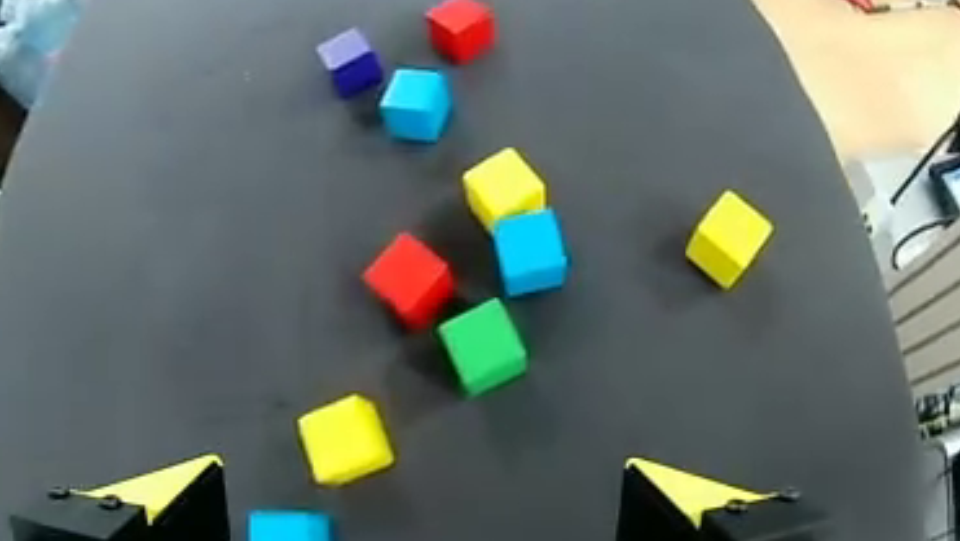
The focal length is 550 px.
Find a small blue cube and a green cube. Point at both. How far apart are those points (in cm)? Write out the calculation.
Small blue cube: at (531, 249), depth ~ 25.4 cm
Green cube: at (485, 345), depth ~ 24.1 cm
Gap in the image plane ~ 4.9 cm
Depth gap = 25.4 - 24.1 = 1.3 cm
Distance = sqrt(gap in the image plane**2 + depth gap**2) = sqrt(4.9**2 + 1.3**2) = 5.1 cm
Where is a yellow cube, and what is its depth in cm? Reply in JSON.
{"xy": [733, 231], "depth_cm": 23.3}
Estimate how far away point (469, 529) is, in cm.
23.7
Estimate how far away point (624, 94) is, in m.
0.313
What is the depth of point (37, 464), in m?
0.297
